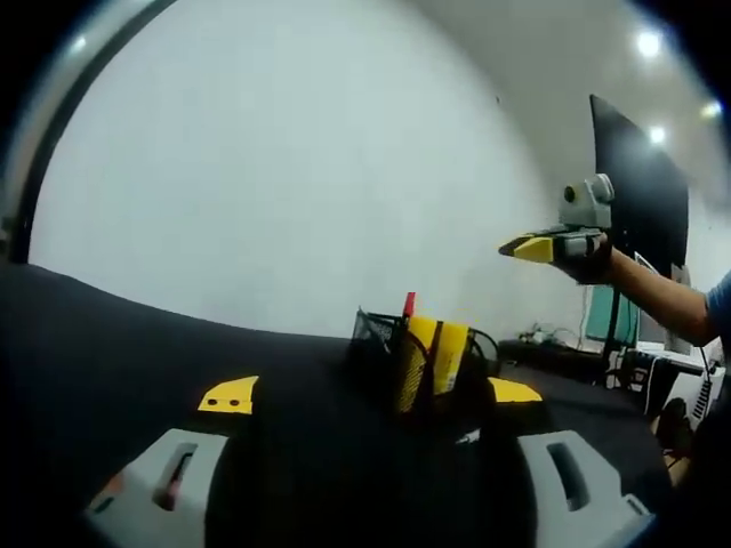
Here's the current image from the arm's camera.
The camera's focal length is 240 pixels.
| range to the spot at 514,341 (inches) | 45.6 |
| the spot at 243,280 camera distance (inches) | 16.9 |
| the red-tipped pen seen at 408,305 / the spot at 521,127 distance (inches) | 78.5 |
| camera distance difference the spot at 446,91 vs the red-tipped pen seen at 408,305 (inches) | 20.3 |
